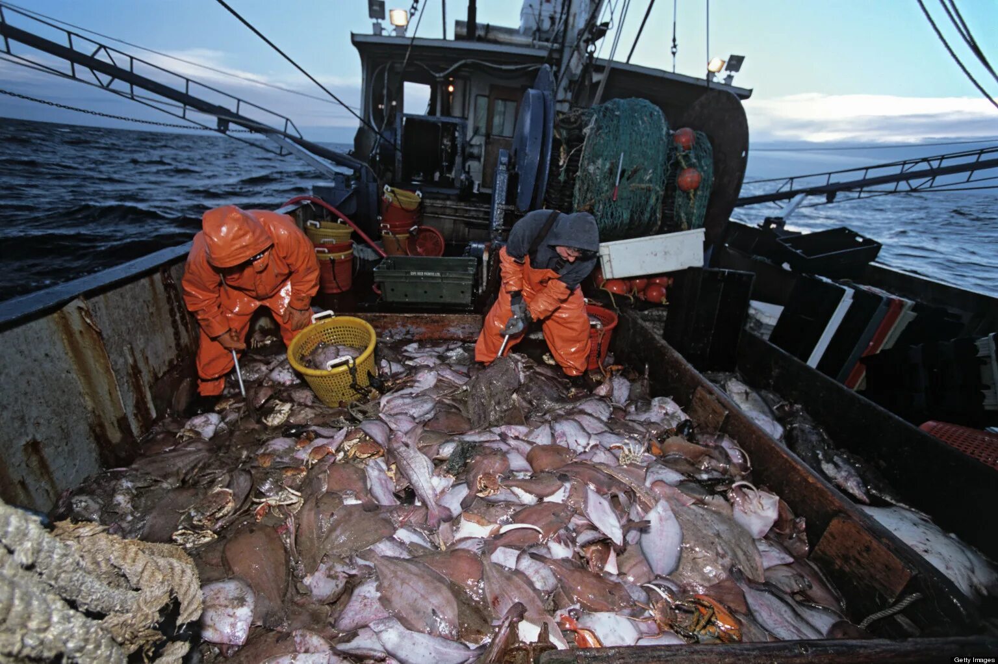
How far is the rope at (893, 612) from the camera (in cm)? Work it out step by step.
Edges: (858, 627), (921, 595)
True size ≈ 37.5 cm
Size in the image = √((921 - 858)² + (627 - 595)²) = 71 px
Focal length ≈ 390 px
Distance = focal length · true size / size in the image = 390 · 37.5 / 71 = 206.0 cm
